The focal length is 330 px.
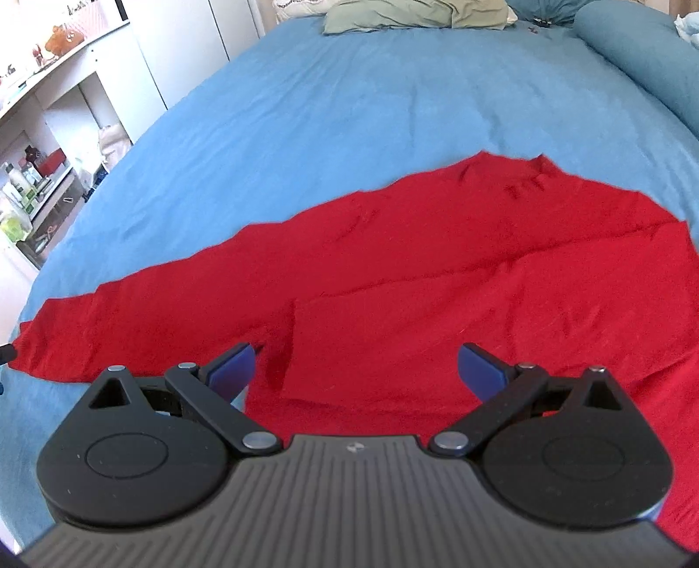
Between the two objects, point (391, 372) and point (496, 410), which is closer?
point (496, 410)

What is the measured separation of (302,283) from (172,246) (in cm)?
16.2

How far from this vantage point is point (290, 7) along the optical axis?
98.4cm

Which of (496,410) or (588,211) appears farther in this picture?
(588,211)

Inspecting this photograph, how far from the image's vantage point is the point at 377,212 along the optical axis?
28.0cm

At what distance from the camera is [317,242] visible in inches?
10.59

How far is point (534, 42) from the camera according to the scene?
65.6cm

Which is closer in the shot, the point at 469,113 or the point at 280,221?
the point at 280,221

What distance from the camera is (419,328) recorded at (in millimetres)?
206

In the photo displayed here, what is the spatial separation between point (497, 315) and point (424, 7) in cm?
99.6

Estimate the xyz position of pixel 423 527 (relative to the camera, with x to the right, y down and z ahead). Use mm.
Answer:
(10, 37, 38)

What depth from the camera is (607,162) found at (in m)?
0.302

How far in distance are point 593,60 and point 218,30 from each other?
1327mm

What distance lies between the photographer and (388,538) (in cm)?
3.6

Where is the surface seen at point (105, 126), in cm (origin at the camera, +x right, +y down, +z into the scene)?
(-63.5, -38.8, 57.6)

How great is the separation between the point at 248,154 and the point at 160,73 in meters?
0.706

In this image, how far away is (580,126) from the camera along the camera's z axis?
0.360 metres

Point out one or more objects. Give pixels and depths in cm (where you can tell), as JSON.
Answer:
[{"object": "blue bolster", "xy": [646, 47]}, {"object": "green pillow", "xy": [415, 15], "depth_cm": 72.5}, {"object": "blue bedcover", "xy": [349, 101], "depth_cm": 44.7}]
